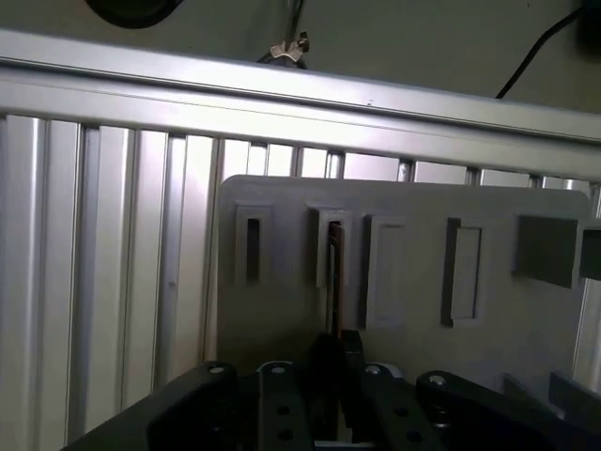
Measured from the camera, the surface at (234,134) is 0.183 m away.
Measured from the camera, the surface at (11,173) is 0.170 m away.
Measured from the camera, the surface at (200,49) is 0.935 m away.
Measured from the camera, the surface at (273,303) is 0.186 m away.
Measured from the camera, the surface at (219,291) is 0.181 m away.
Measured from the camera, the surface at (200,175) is 0.183 m away.
